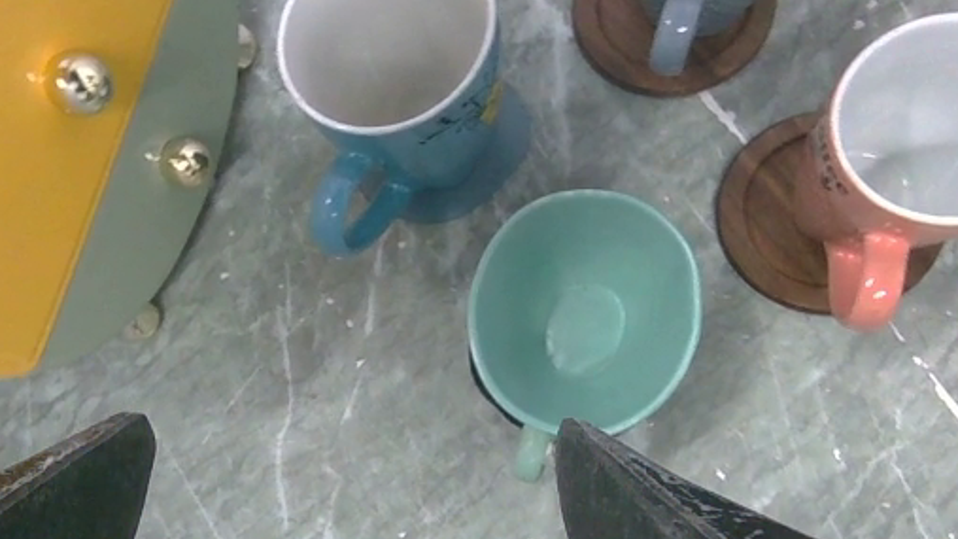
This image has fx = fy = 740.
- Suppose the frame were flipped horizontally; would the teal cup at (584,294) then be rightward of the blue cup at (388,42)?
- No.
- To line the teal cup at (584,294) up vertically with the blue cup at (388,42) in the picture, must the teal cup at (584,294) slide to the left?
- Yes.
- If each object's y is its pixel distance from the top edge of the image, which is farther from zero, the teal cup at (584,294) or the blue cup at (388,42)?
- The teal cup.
